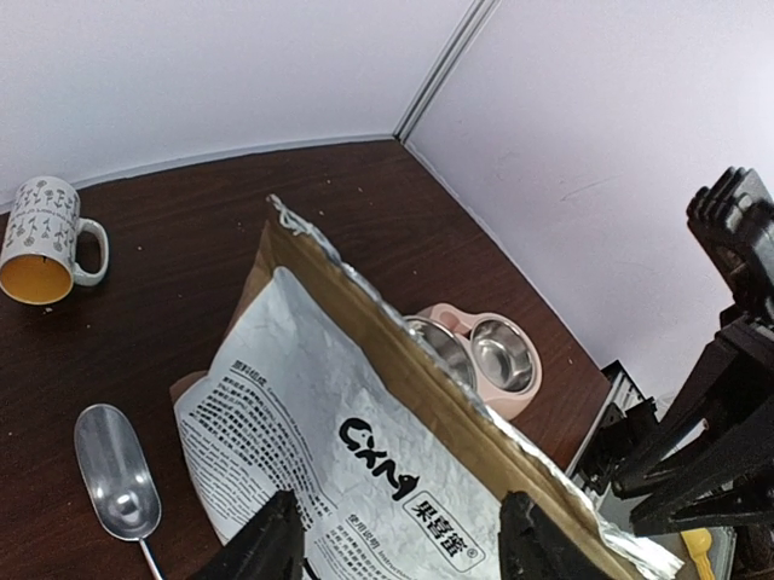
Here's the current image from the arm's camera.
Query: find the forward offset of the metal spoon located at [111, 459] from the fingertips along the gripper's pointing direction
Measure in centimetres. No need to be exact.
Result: 12
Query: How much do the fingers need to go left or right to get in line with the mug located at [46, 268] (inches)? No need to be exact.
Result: left: 15
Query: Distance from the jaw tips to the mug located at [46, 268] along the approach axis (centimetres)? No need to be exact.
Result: 24
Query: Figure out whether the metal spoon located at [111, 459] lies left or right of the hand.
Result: left
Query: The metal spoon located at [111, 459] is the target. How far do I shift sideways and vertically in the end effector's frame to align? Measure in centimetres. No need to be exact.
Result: left: 24, down: 14
